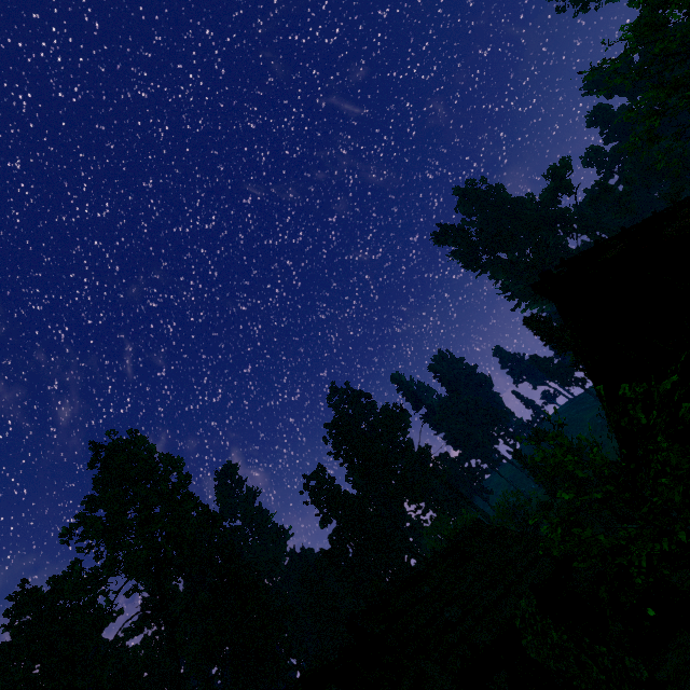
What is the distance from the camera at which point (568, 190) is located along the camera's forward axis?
7188 cm

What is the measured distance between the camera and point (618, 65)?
57.0 feet

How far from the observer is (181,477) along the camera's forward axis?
2047 inches

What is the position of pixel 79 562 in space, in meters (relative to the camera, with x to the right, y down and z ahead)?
(-36.01, 29.44, 46.75)

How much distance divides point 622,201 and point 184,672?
109 metres

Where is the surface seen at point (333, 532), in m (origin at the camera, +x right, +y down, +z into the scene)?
(-2.05, 33.80, 62.34)

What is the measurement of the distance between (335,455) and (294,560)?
1292 inches

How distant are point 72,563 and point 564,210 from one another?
347 feet

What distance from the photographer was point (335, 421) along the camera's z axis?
72.1 meters

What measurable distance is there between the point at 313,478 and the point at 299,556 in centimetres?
2127

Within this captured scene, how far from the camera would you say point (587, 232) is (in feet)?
225

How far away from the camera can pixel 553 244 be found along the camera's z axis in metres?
78.6

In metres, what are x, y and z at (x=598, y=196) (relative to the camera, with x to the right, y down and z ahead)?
(50.18, -29.30, 68.19)

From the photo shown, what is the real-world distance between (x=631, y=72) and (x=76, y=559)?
2908 inches

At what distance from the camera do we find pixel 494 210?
78.6 metres

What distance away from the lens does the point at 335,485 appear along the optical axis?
66188mm

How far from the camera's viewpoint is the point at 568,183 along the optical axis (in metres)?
71.4
